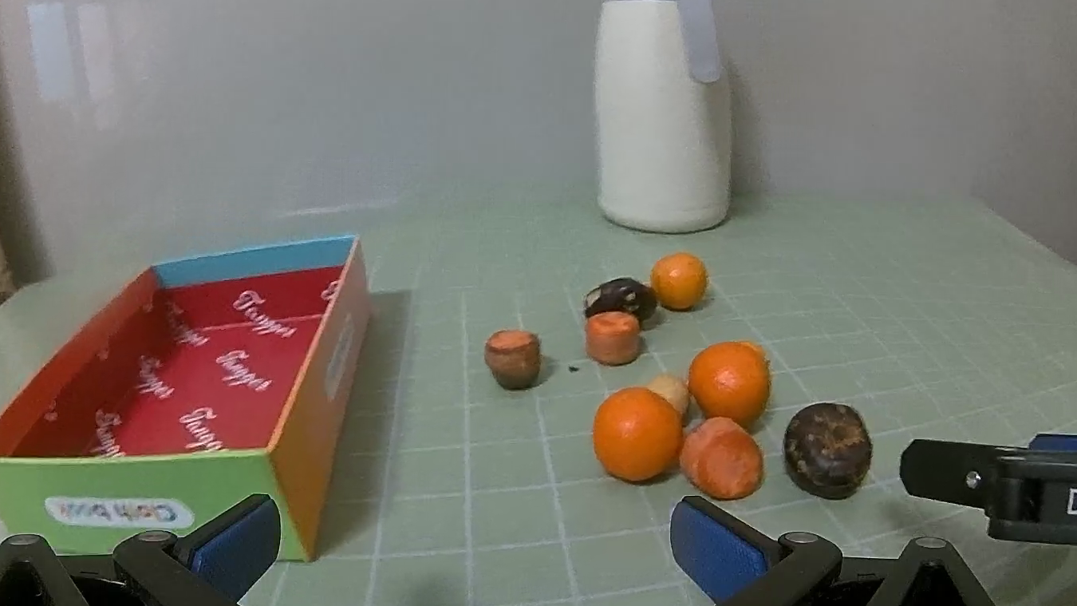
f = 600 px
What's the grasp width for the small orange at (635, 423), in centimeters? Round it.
Around 4 cm across.

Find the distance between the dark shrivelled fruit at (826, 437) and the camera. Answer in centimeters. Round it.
About 22 cm.

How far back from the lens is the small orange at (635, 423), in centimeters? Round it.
Estimated at 23 cm.

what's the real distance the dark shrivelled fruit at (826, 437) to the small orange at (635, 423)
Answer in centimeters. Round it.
About 8 cm, straight-line.

